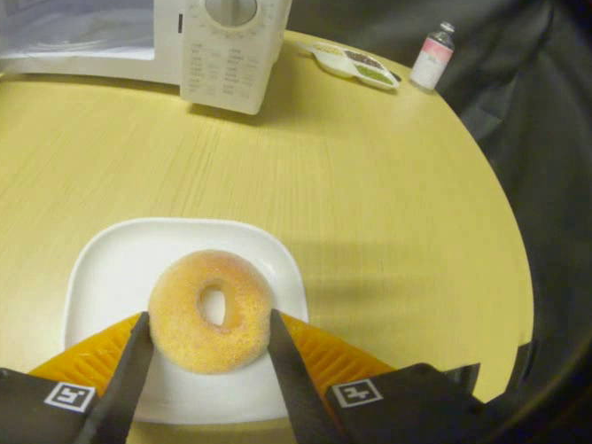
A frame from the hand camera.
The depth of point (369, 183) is 0.277 metres.
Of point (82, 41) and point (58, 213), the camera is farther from point (82, 41).
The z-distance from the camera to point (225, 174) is 0.225 metres.
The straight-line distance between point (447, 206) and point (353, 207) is 0.146 metres.
